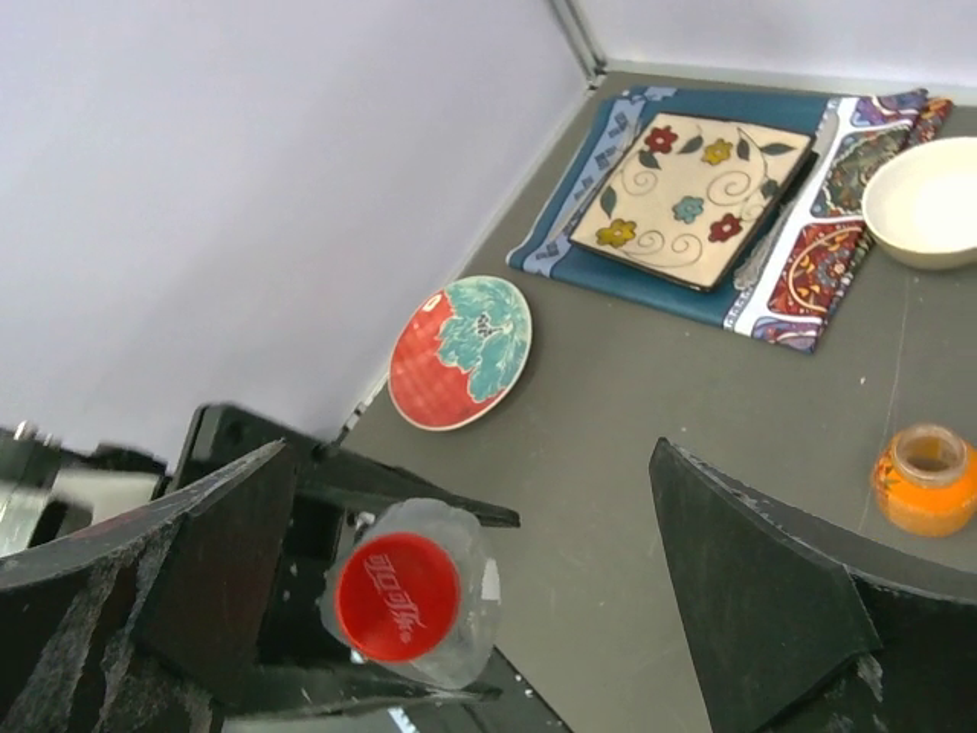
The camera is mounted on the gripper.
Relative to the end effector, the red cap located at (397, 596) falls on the left.
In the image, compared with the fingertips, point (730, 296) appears higher.
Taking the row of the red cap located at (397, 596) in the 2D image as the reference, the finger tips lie above it.
